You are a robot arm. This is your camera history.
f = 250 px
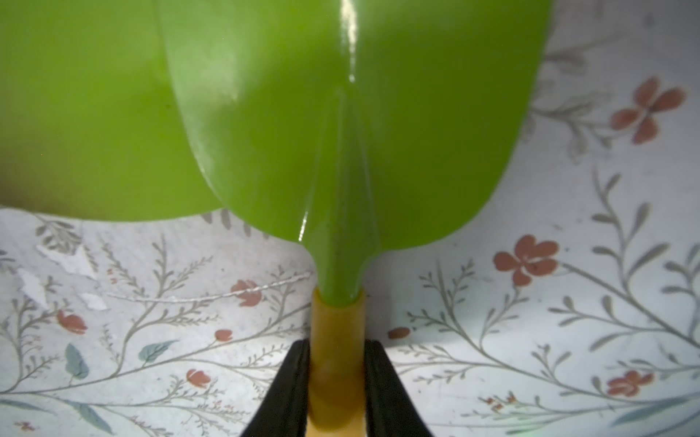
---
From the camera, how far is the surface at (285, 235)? 0.085 meters.
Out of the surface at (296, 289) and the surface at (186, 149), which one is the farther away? The surface at (296, 289).
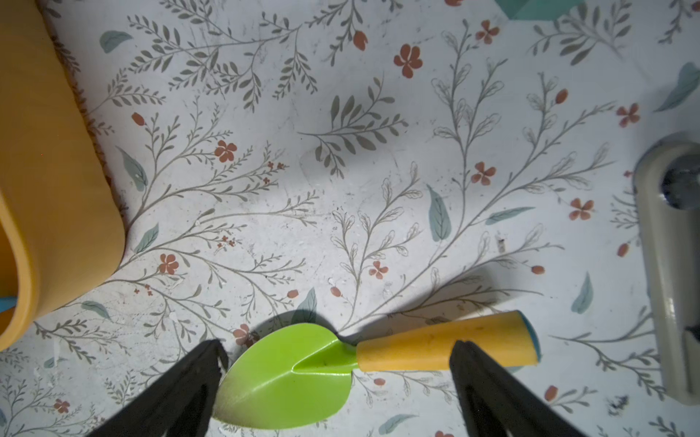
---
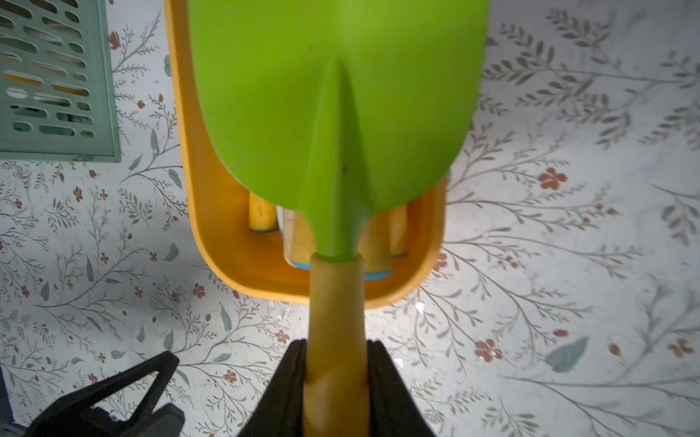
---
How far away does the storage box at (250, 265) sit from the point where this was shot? 0.187 meters.
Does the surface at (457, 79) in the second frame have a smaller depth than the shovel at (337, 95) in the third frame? No.
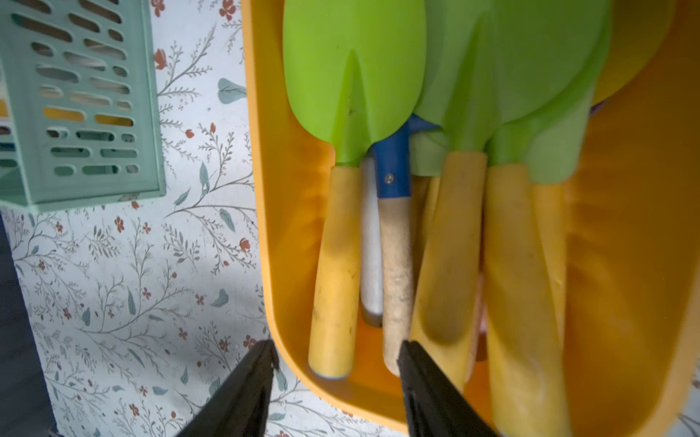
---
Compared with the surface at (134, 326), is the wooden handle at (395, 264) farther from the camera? No.
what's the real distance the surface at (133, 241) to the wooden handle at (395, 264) 0.302 meters.
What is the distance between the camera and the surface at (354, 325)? 0.133 meters.
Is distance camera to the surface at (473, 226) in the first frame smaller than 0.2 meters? Yes.
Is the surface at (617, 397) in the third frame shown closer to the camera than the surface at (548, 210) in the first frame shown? No.
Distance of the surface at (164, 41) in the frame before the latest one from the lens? 0.236 meters.
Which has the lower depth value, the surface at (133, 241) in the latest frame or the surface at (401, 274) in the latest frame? The surface at (401, 274) in the latest frame.
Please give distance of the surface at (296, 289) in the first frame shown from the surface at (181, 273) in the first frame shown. 0.044 meters.
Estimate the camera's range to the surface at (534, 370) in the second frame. 0.176 meters.
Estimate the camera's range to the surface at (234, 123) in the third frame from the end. 0.168 meters.
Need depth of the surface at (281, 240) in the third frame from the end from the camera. 0.178 meters.
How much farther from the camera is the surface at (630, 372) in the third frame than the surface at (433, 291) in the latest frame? 0.067 meters.
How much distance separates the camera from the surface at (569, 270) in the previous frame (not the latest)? 0.173 meters.
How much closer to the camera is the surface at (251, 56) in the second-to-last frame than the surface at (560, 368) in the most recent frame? 0.022 meters.
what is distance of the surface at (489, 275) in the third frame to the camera 0.187 meters.
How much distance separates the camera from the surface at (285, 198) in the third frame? 0.084 meters.
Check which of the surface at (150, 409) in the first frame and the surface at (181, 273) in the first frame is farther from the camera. The surface at (150, 409) in the first frame.
